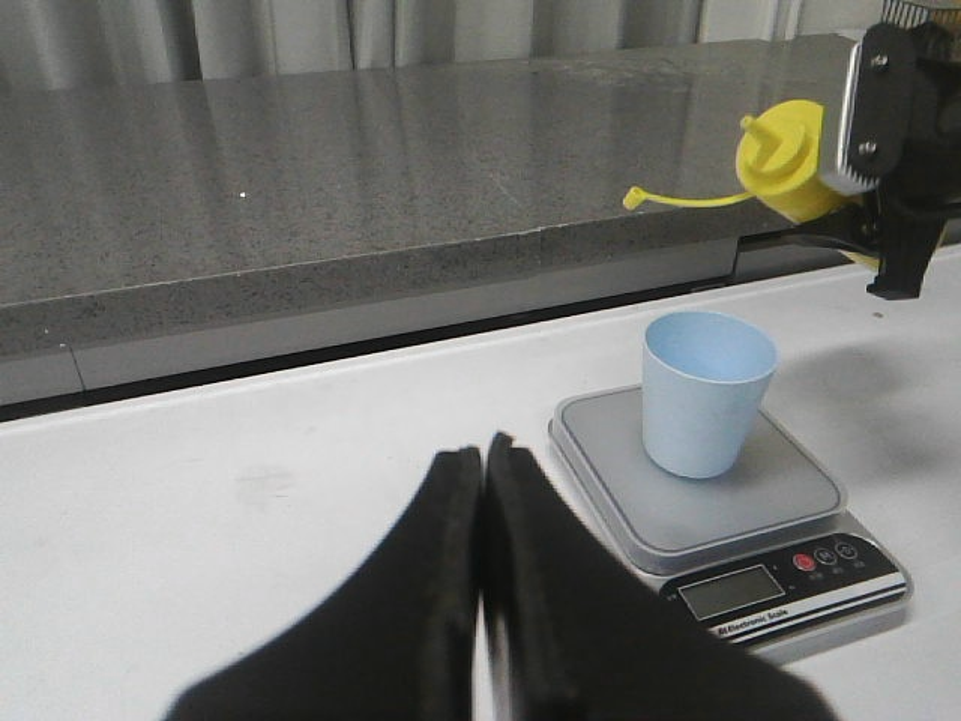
**Question:** What should the robot do to move the scale at (756, 549) to where the cup at (709, 361) is? Give the distances along the camera's left/right, up/down and forward/back. In cm, please. Positive means right and up and forward.
**Answer:** [-1.4, 10.5, 3.9]

**Question:** Is the width of the cup larger than 4 centimeters? Return a boolean.
**Answer:** true

